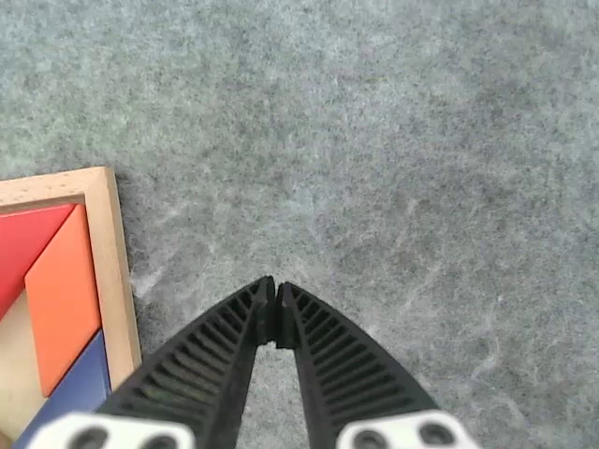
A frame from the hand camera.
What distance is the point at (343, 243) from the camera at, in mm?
roughly 174 mm
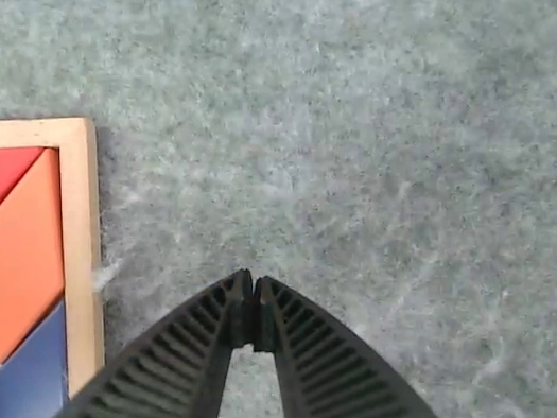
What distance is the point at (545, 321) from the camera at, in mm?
roughly 171 mm
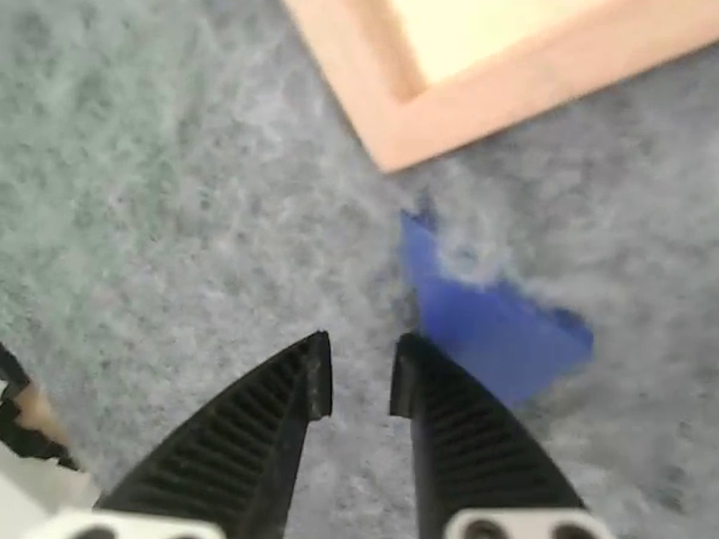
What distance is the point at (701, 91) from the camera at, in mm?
roughly 84 mm
